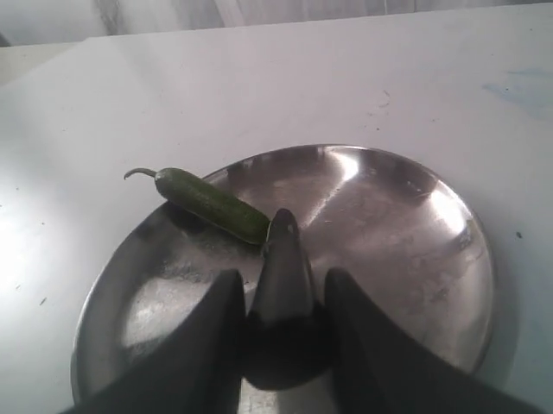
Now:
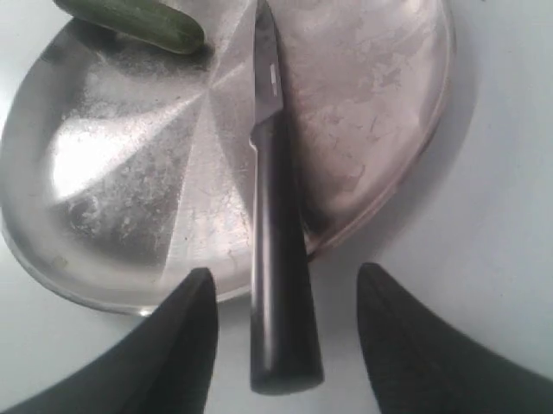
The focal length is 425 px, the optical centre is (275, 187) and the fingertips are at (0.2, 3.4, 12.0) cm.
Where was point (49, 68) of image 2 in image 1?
[139, 243]
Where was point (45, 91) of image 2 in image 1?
[131, 263]
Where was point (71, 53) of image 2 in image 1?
[160, 230]
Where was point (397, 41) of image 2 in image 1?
[444, 262]
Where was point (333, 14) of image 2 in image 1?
[387, 227]
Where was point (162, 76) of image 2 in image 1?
[234, 260]
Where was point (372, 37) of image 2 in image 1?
[422, 254]
